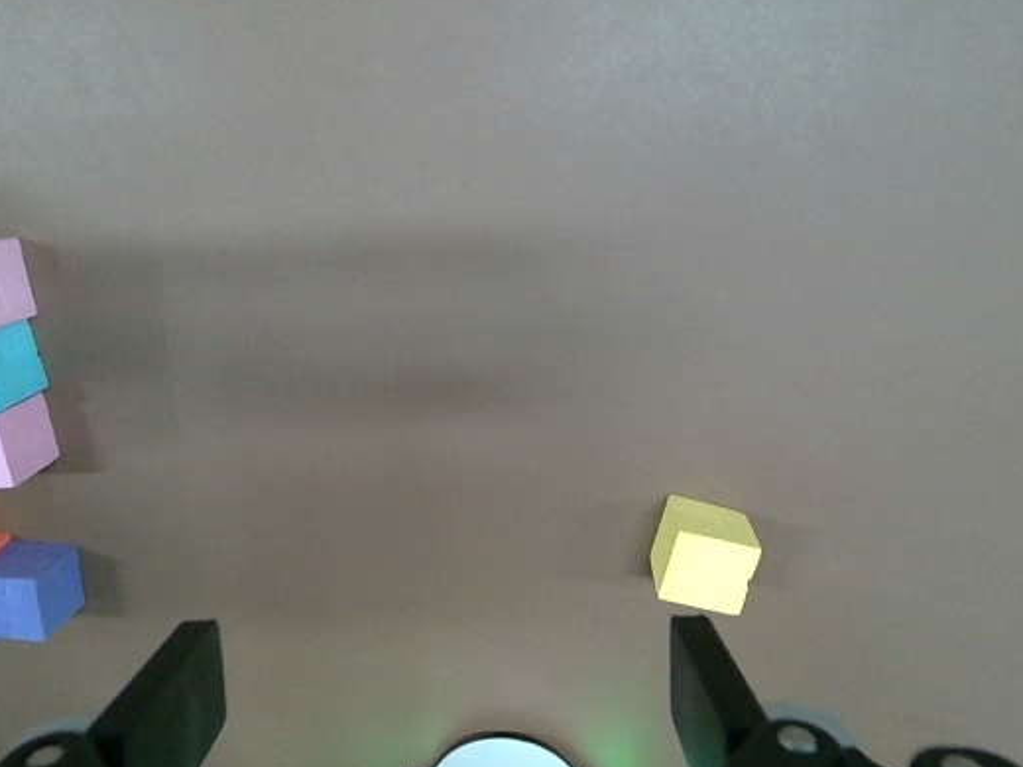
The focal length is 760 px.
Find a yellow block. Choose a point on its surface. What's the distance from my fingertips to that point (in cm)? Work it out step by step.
Where the fingertips would meet: at (448, 630), depth ~ 16.4 cm
Yellow block: at (705, 551), depth ~ 55.2 cm
Forward = object depth - fingertip depth = 55.2 - 16.4 = 38.8 cm
Right of the fingertips ~ 16.1 cm
Down from the fingertips ~ 8.5 cm
Straight-line distance = sqrt(forward**2 + right**2 + down**2) = sqrt(38.8**2 + 16.1**2 + 8.5**2) = 42.9 cm
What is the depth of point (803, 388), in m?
0.569
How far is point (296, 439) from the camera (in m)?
0.621
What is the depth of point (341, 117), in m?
0.543
